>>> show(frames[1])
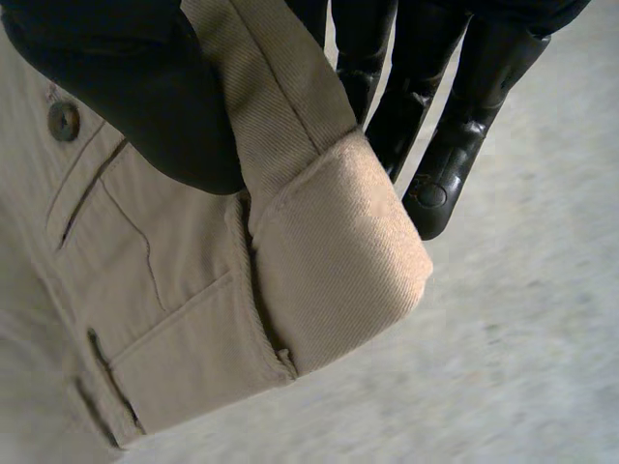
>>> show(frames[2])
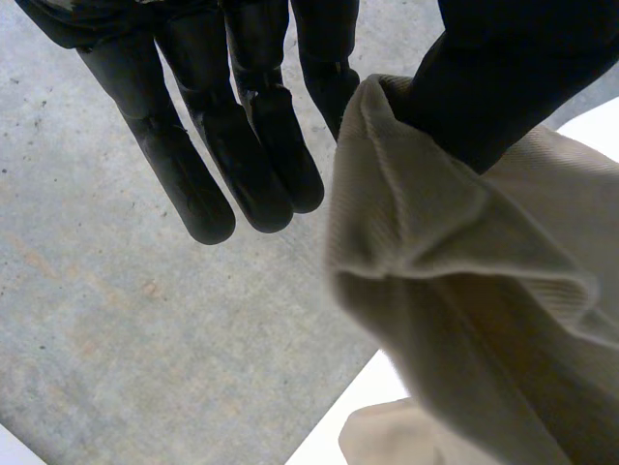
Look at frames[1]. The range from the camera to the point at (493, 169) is 29.1 inches.
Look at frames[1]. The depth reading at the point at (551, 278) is 27.9 inches.
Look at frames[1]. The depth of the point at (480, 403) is 24.2 inches.
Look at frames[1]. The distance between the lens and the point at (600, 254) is 29.6 inches.
